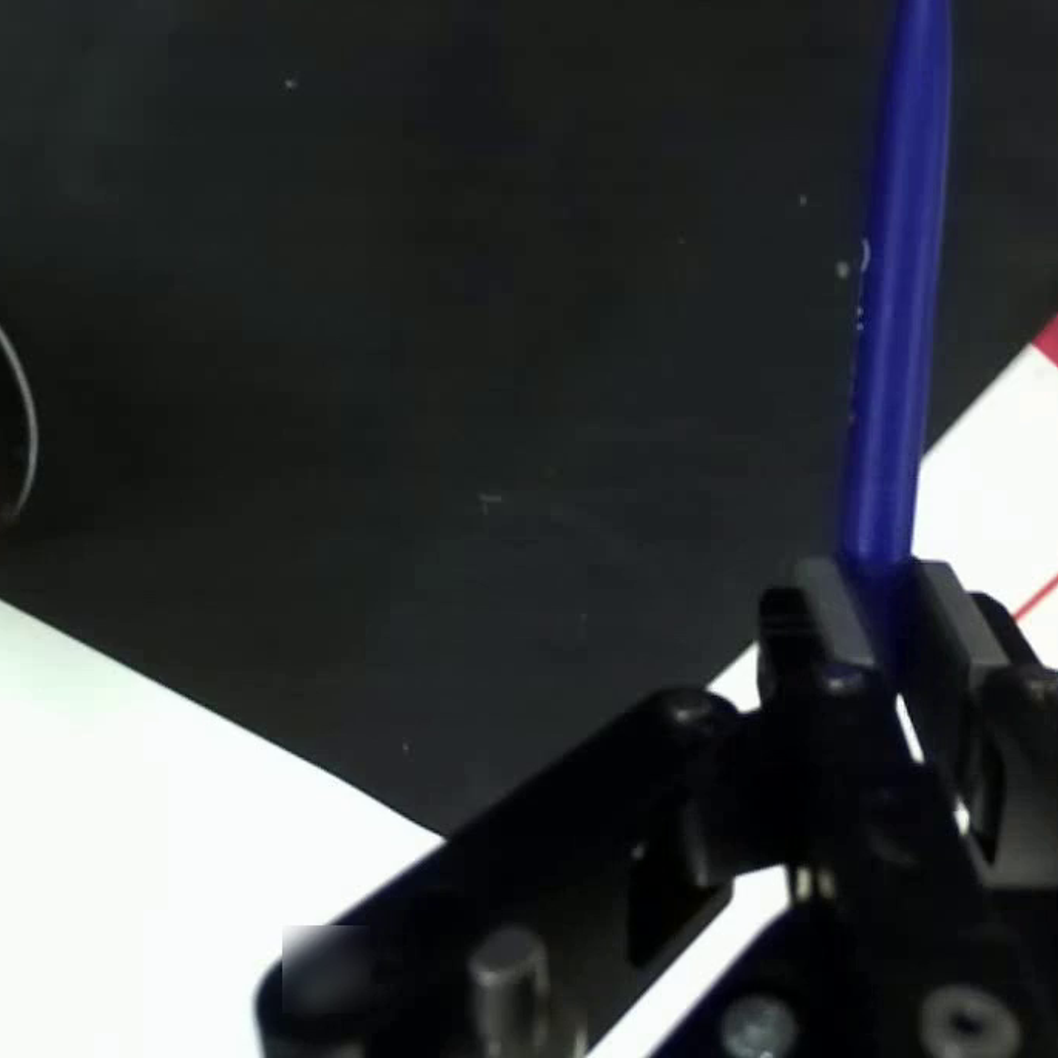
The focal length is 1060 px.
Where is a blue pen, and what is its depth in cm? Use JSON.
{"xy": [909, 165], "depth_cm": 15.6}
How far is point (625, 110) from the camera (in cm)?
19.8
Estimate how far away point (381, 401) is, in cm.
22.1
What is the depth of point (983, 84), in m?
0.20
